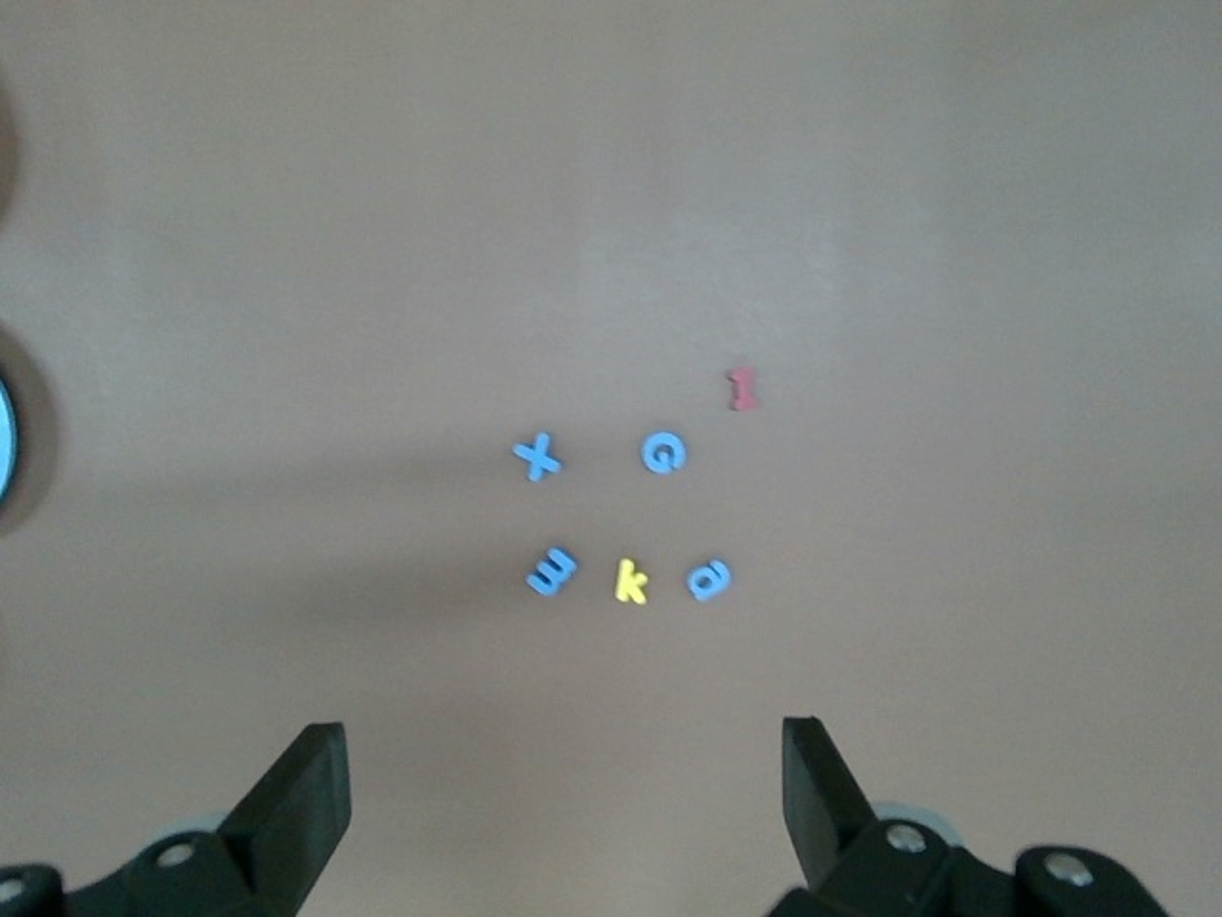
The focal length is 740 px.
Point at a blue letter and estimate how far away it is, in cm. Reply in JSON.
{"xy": [558, 568], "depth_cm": 59.9}
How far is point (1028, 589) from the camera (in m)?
0.60
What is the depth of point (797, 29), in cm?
54.8
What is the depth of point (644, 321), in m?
0.59
